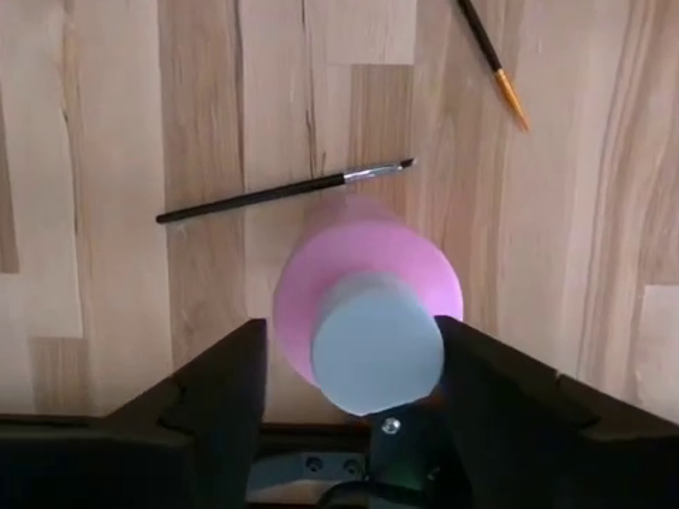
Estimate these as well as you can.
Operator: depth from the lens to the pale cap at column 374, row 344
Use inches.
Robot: ~3.6in
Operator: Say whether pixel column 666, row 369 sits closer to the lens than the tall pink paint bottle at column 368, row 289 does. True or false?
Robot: false
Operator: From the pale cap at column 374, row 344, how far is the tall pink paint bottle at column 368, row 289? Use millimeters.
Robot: ~11mm
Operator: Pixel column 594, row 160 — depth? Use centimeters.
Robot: ~24.3cm
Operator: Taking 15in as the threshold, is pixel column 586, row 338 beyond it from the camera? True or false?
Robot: false
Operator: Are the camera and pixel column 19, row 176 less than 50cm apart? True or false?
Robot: true
